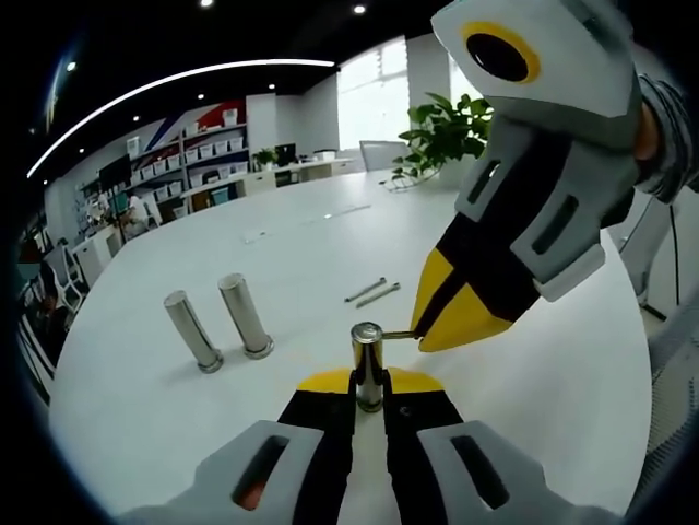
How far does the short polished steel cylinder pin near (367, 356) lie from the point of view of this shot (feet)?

0.3 ft

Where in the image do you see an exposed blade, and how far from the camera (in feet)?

I don't see any exposed blade in this image.

